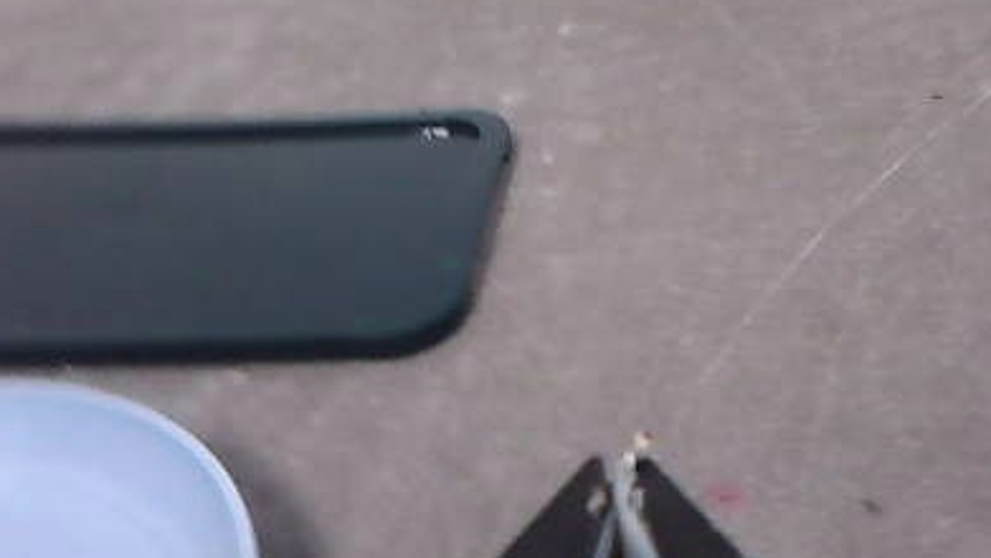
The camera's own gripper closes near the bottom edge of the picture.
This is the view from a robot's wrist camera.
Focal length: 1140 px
Operator: Sideways move to line up with the black tray at 145,232, please.
[A] 17 centimetres right [B] 17 centimetres left
Robot: [B]
Operator: how far forward along the tool axis is the black tray at 145,232 relative to the finger tips
[A] 231 centimetres [B] 116 centimetres [C] 29 centimetres [D] 58 centimetres
Robot: [C]
